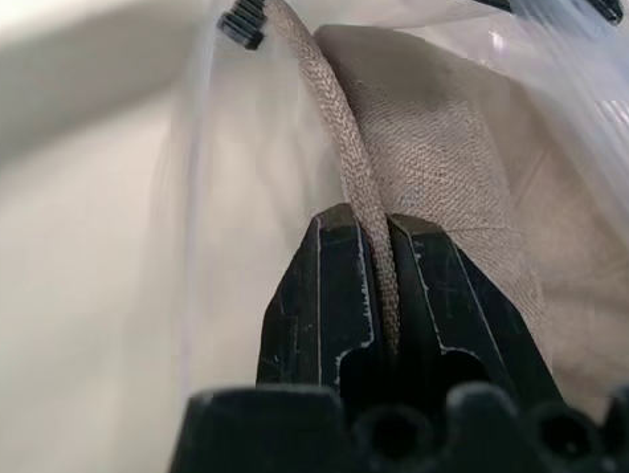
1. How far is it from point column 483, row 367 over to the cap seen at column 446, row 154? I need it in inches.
I get 2.7 inches.
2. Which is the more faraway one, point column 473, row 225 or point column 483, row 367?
The more distant is point column 473, row 225.
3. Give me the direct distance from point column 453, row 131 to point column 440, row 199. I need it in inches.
Around 0.9 inches, point to point.
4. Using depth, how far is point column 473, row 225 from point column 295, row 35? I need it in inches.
Just about 2.2 inches.
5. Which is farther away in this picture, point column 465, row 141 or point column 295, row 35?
point column 465, row 141
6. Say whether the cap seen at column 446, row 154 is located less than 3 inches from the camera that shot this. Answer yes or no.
no
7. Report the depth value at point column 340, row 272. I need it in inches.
Estimated at 2.9 inches.
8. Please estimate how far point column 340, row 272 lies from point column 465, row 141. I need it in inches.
Best guess: 2.6 inches.
